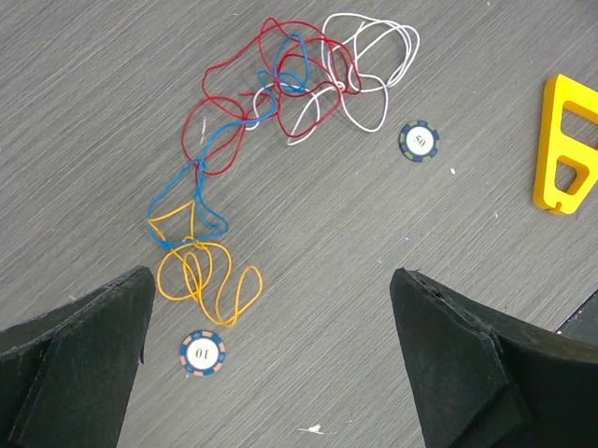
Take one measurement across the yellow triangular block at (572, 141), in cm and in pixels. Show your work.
Actual size ~ 12.8 cm
Edge pixels: (540, 207), (597, 92)
Size in pixels = sqrt((597 - 540)**2 + (207 - 92)**2) = 128 px
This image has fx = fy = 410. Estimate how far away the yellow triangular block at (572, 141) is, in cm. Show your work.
Distance = focal length * actual size / size in pixels = 410 * 12.8 / 128 = 41.0 cm
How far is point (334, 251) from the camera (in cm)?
37.8
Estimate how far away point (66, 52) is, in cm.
35.6
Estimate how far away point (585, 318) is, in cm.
40.4
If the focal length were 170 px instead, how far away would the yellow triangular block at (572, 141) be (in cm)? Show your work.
Distance = focal length * actual size / size in pixels = 170 * 12.8 / 128 = 17.0 cm
